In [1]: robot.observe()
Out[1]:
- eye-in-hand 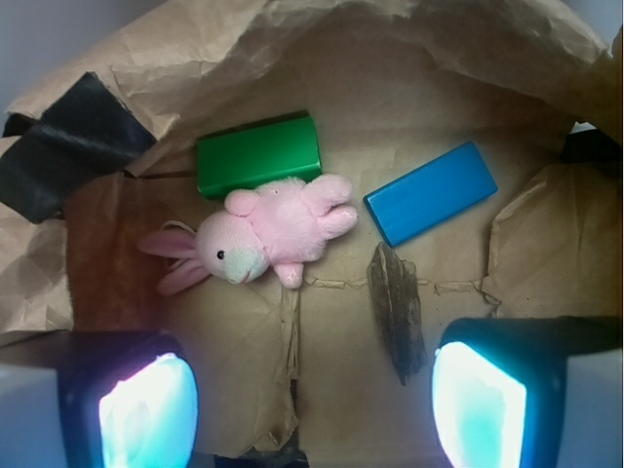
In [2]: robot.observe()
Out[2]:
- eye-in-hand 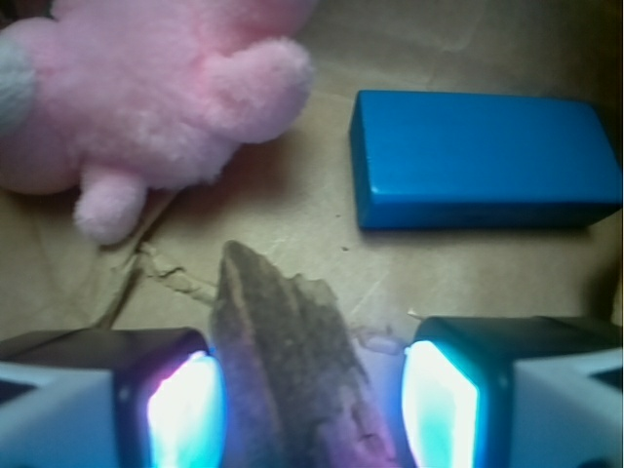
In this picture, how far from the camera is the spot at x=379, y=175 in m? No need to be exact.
About 0.07 m
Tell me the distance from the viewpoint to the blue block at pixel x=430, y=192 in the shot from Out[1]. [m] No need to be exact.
About 0.16 m
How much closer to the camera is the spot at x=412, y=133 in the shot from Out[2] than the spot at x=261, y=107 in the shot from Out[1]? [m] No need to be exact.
0.08 m
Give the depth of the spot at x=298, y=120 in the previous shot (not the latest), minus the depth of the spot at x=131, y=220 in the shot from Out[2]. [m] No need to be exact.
0.09 m
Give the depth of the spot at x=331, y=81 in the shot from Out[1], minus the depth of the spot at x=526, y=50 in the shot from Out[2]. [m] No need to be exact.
0.06 m
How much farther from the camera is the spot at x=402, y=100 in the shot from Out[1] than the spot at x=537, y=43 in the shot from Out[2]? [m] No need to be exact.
0.08 m
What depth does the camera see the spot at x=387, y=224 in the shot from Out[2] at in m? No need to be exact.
About 0.07 m
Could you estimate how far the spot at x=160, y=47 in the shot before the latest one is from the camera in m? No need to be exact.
About 0.08 m
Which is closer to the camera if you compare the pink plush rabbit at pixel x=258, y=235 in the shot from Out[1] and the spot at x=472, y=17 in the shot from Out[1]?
The spot at x=472, y=17 in the shot from Out[1]
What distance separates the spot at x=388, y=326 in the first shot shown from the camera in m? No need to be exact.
About 0.16 m
